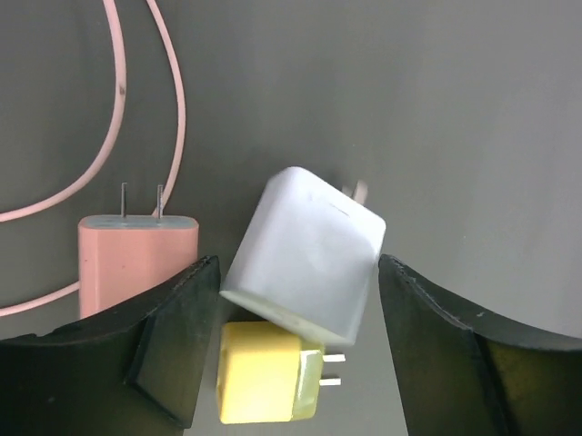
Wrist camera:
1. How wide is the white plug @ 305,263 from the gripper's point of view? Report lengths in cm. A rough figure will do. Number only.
5
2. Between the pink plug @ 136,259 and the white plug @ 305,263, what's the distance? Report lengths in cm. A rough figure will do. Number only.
6
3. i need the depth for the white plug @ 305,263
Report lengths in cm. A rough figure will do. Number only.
13
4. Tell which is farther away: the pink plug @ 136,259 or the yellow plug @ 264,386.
yellow plug
